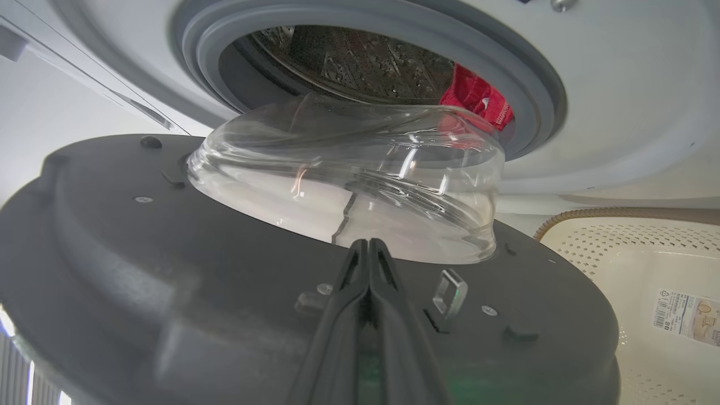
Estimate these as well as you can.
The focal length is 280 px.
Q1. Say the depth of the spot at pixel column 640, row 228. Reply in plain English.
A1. From the viewpoint of this photo, the spot at pixel column 640, row 228 is 33.8cm away.

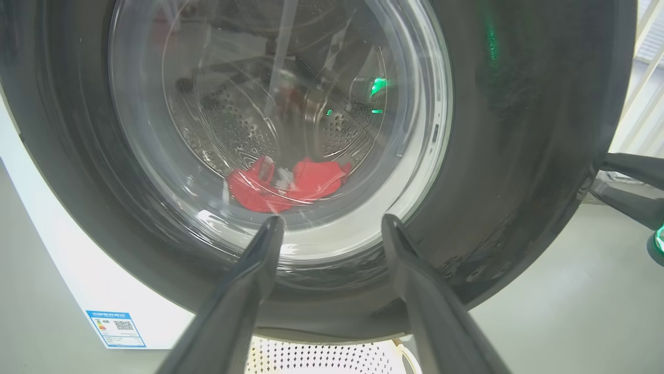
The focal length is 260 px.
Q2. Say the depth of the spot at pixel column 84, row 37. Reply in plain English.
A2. From the viewpoint of this photo, the spot at pixel column 84, row 37 is 20.0cm away.

